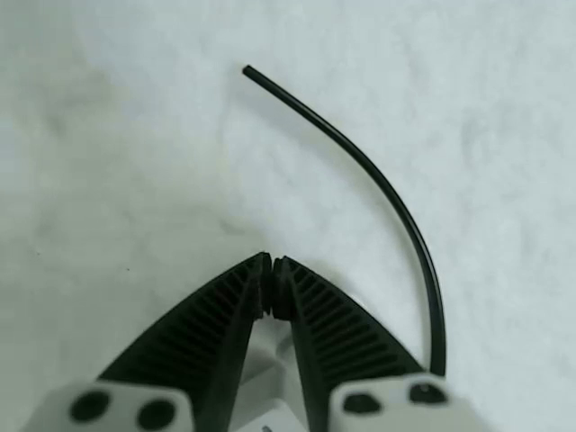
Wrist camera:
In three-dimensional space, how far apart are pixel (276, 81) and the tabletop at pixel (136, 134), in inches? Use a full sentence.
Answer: A straight line from pixel (276, 81) to the tabletop at pixel (136, 134) would be 2.0 inches long.
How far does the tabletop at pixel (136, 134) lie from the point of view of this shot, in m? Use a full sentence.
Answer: From where the picture was taken, the tabletop at pixel (136, 134) is about 0.136 metres away.
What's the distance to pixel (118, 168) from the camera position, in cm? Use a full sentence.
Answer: Seen from the camera, pixel (118, 168) lies at a depth of 13.7 centimetres.
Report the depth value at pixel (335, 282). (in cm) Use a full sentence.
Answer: From the lens, pixel (335, 282) is about 13.7 centimetres away.
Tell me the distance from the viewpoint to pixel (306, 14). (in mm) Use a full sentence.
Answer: The camera is separated from pixel (306, 14) by 130 millimetres.
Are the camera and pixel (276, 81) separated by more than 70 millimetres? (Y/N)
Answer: Y
